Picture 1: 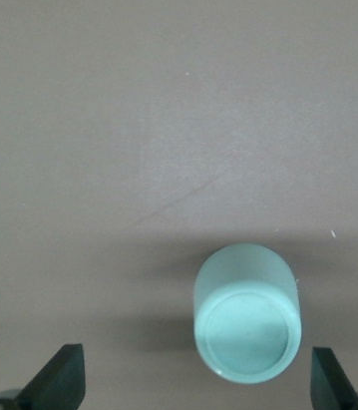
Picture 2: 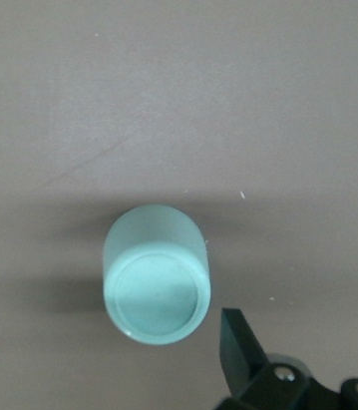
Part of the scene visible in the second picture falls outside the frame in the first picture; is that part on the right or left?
Right.
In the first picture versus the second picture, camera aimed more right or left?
Left.
